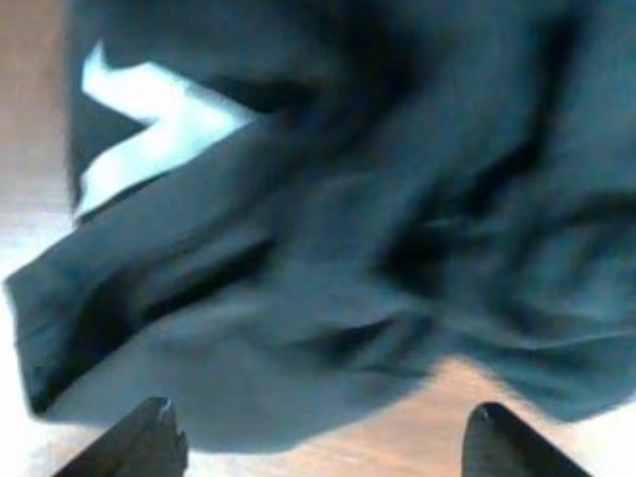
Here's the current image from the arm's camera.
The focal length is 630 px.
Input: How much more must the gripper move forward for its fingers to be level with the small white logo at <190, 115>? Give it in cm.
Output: 12.1 cm
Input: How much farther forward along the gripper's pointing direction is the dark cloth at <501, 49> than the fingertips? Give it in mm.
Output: 120 mm
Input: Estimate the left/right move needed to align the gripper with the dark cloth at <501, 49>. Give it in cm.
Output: 5.4 cm to the right
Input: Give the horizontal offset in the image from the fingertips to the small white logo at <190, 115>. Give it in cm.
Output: 4.2 cm to the left
